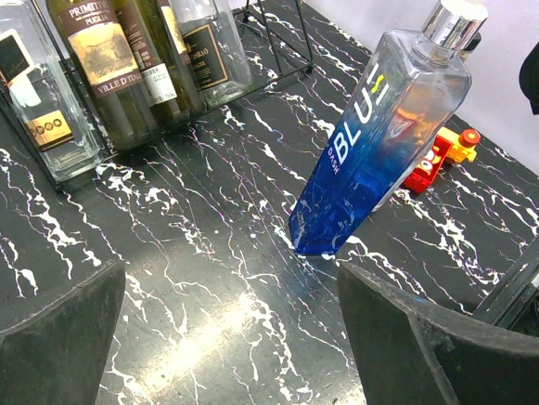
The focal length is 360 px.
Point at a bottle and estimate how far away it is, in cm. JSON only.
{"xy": [414, 84], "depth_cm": 25.6}
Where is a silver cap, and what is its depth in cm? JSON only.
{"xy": [453, 23], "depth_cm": 23.3}
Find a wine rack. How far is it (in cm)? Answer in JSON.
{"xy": [253, 20], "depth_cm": 75.7}
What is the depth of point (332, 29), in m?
0.79
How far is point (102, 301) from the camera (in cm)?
12.0
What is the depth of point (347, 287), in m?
0.14
